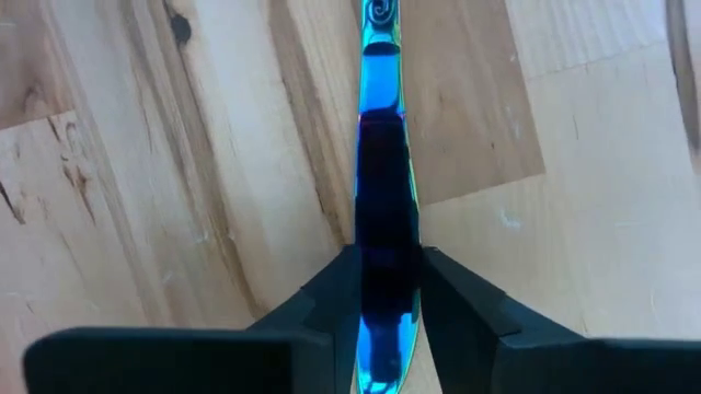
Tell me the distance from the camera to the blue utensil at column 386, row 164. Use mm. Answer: 97
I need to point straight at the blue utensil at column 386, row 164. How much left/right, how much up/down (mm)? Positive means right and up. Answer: (-1, 31)
